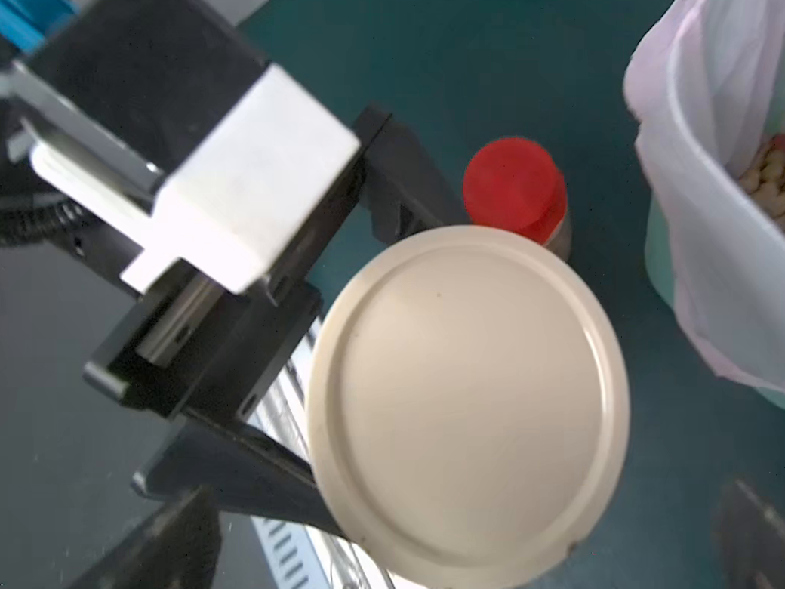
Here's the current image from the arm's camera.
The hand is nearer to either the beige lid near (466, 405) or the red-lidded jar near (514, 190), and that one is the beige lid.
